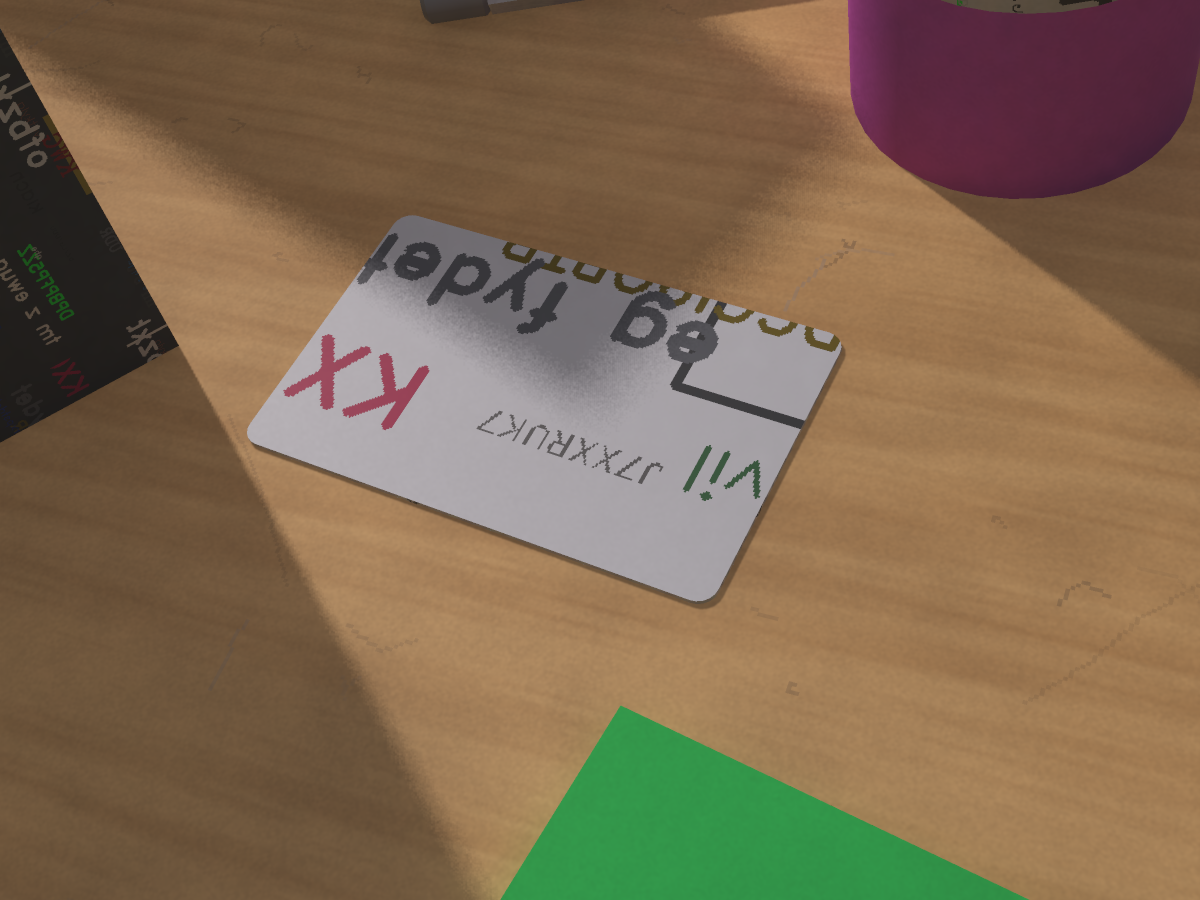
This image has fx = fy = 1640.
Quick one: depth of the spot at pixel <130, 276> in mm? 270 mm
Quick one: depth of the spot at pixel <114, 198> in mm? 312 mm
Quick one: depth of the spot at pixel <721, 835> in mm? 216 mm
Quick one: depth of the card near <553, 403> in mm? 267 mm
